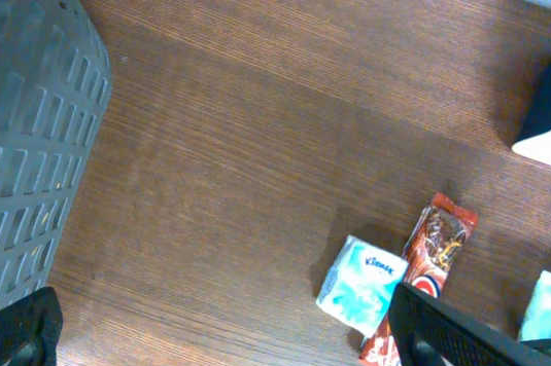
Right now, the small light-blue tissue packet at pixel (367, 270) is 238 millimeters from the gripper tips.
The distance between the lens and the long red-brown chocolate bar wrapper is 297 millimeters.
For the fingers to line up with the long red-brown chocolate bar wrapper, the hand should shift 197 millimeters right.
